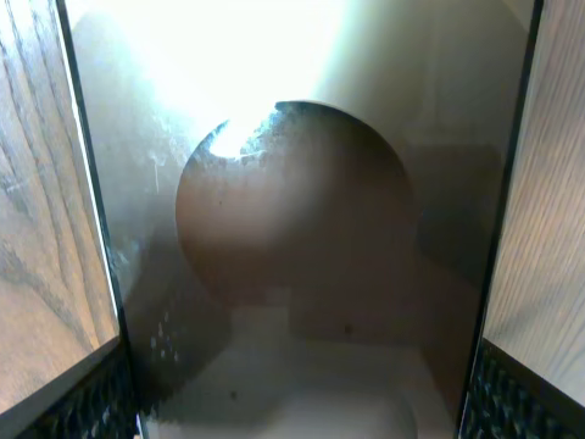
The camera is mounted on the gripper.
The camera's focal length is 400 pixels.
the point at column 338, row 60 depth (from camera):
73 mm
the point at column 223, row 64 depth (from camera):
73 mm
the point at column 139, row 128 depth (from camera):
77 mm
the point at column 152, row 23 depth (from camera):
72 mm
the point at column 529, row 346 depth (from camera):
358 mm
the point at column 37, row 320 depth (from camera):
222 mm
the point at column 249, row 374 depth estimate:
90 mm
